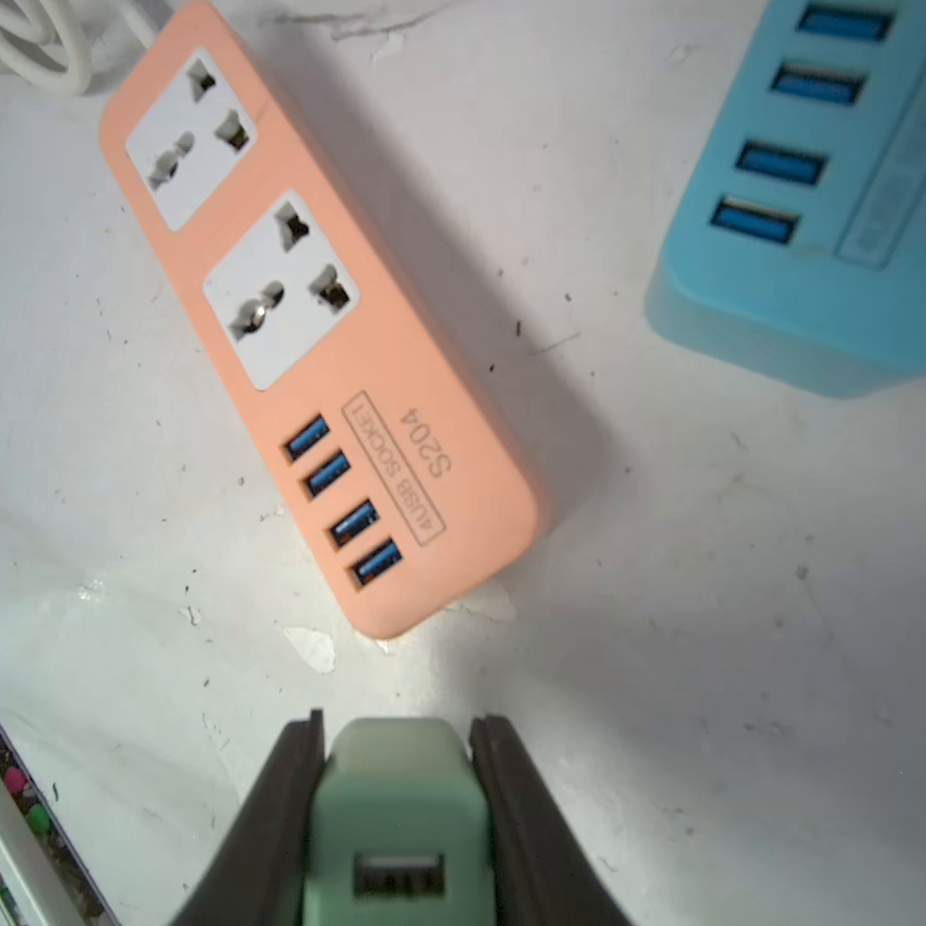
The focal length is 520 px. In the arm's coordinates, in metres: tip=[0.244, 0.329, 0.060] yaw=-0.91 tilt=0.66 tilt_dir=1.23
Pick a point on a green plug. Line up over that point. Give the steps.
Green plug: pixel (403, 801)
Where the gripper would land: (397, 749)
Gap right in the image ≈ 0.009 m
Gap up in the image ≈ 0.004 m
Image right, in the arm's axes = (cos(yaw), sin(yaw)) = (cos(-0.91), sin(-0.91)) = (0.614, -0.790)
Image up, in the arm's axes = (-sin(yaw), cos(yaw)) = (0.790, 0.614)
Move = gap right * image right + gap up * image up = 0.009 * (0.614, -0.790) + 0.004 * (0.790, 0.614) = (0.009, -0.005) m
Target = tip + move = (0.244, 0.329) + (0.009, -0.005) = (0.253, 0.324) m
Length of the move = sqrt(0.009^2 + (-0.005)^2) = 0.010 m
Lined up already (within 0.02 m)? 0.010 < 0.02, so yes
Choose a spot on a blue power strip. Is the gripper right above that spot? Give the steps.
Blue power strip: pixel (904, 200)
Where the gripper would land: (397, 749)
Gap right in the image ≈ 0.080 m
Gap up in the image ≈ 0.086 m
Image right, in the arm's axes = (cos(yaw), sin(yaw)) = (cos(-0.91), sin(-0.91)) = (0.614, -0.790)
Image up, in the arm's axes = (-sin(yaw), cos(yaw)) = (0.790, 0.614)
Move = gap right * image right + gap up * image up = 0.080 * (0.614, -0.790) + 0.086 * (0.790, 0.614) = (0.117, -0.010) m
Target = tip + move = (0.244, 0.329) + (0.117, -0.010) = (0.361, 0.319) m
Length of the move = sqrt(0.117^2 + (-0.010)^2) = 0.117 m
Lined up (within 0.02 m)? 0.117 >= 0.02, so no
